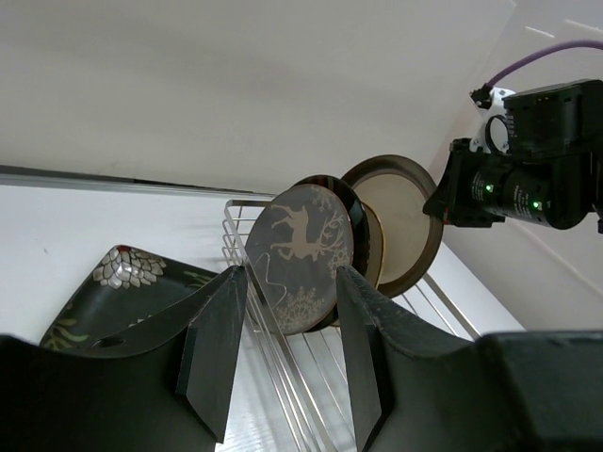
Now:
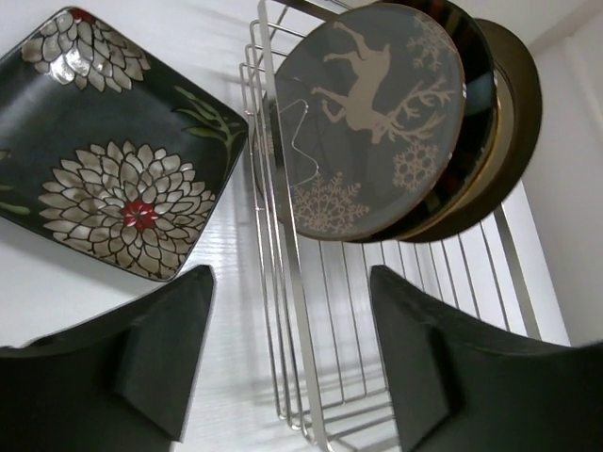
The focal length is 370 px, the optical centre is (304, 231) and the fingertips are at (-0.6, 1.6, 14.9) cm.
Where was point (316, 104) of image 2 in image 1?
[276, 254]
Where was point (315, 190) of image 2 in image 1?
[290, 305]
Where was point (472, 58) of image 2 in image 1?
[346, 196]
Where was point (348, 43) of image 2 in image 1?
[282, 213]
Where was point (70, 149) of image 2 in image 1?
[125, 325]
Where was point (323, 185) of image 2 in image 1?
[294, 299]
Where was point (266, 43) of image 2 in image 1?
[234, 231]
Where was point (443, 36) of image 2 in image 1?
[327, 191]
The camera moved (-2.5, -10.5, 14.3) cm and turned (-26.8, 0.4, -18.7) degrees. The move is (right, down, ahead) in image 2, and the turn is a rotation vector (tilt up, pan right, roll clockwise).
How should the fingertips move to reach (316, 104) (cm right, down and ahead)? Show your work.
Match in image 1: (276, 254)
Lens distortion: small
Without the rotation = (276, 254) rotated by (26.8, -0.4, 18.7) degrees = (295, 63)
Parallax in y = 63 - 104 = -41 px
Pixels from centre = 63 - 231 = -168 px
Depth = (focal length * move down - pixels from centre * move ahead) / parallax = (370 * (-10.5) - (-168) * 14.3) / (-41) = (-3885 - (-2402.4)) / (-41) = -1482.6 / (-41) = 36.2 cm
Right of the camera = (x - centre x) * depth / focal length = (316 - 304) * 36.2 / 370 = 1.2 cm
Down from the camera = (y - centre y) * depth / focal length = (104 - 231) * 36.2 / 370 = -12.4 cm
From the fingertips = (right, down, depth) - fingertips = (1.2, -12.4, 36.2) - (-0.6, 1.6, 14.9) = (1.8, -14.0, 21.3) cm
Between the fingers? no
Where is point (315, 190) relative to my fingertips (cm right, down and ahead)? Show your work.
Match in image 1: (290, 305)
Lens distortion: small
Without the rotation = (290, 305) rotated by (26.8, -0.4, 18.7) degrees = (293, 122)
Parallax in y = 122 - 190 = -68 px
Pixels from centre = 122 - 231 = -109 px
Depth = (focal length * move down - pixels from centre * move ahead) / parallax = (370 * (-10.5) - (-109) * 14.3) / (-68) = (-3885 - (-1558.7)) / (-68) = -2326.3 / (-68) = 34.2 cm
Right of the camera = (x - centre x) * depth / focal length = (315 - 304) * 34.2 / 370 = 1.0 cm
Down from the camera = (y - centre y) * depth / focal length = (190 - 231) * 34.2 / 370 = -3.8 cm
From the fingertips = (right, down, depth) - fingertips = (1.0, -3.8, 34.2) - (-0.6, 1.6, 14.9) = (1.6, -5.4, 19.3) cm
Between the fingers? no
